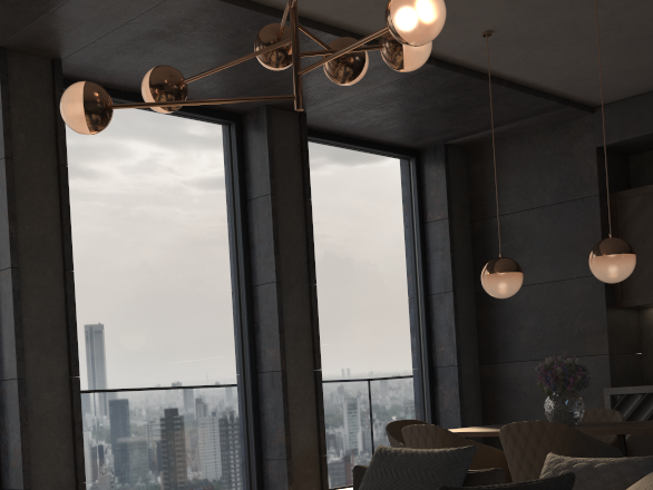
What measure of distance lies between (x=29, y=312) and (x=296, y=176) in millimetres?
2306

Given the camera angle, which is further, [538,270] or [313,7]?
[538,270]

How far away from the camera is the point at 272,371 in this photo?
6.63 metres

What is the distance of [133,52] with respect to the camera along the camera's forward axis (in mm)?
5750

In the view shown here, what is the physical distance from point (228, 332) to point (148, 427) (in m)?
0.92

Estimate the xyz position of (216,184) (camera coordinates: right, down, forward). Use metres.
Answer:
(-0.75, -0.40, 6.83)

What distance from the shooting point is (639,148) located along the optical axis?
7704mm

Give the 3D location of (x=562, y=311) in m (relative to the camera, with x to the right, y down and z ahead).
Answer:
(1.82, 0.51, 7.64)

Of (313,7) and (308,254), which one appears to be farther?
(308,254)

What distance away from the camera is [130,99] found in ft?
21.0

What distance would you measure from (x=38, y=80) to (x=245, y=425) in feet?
8.47

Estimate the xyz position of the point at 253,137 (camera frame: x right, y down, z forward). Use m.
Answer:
(-0.50, -0.72, 6.92)

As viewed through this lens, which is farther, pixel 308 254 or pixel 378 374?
pixel 378 374

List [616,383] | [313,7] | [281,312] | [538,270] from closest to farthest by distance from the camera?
[313,7], [281,312], [616,383], [538,270]

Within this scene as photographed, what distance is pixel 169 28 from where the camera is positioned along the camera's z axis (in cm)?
543

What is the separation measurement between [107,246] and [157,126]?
919mm

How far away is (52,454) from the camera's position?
5329 millimetres

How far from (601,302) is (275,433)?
268 cm

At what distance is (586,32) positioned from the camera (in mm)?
6057

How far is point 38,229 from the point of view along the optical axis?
552 centimetres

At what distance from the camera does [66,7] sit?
508 centimetres

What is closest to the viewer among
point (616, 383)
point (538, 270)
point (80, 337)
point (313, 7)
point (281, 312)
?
point (313, 7)

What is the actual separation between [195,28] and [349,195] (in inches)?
101
